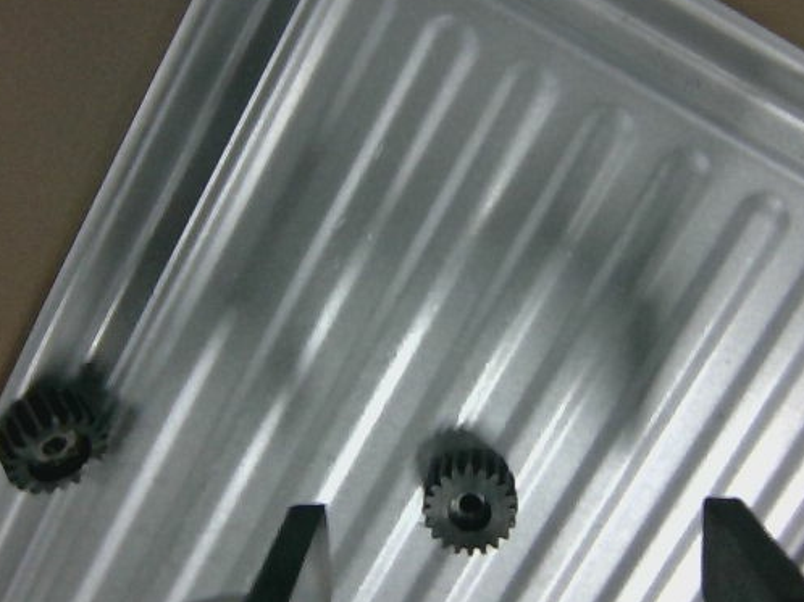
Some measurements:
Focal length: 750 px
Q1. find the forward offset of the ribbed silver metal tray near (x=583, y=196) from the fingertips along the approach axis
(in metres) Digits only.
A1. 0.018

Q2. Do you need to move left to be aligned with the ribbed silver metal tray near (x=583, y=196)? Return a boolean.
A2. False

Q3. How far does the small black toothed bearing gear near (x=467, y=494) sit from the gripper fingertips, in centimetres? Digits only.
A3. 1.5

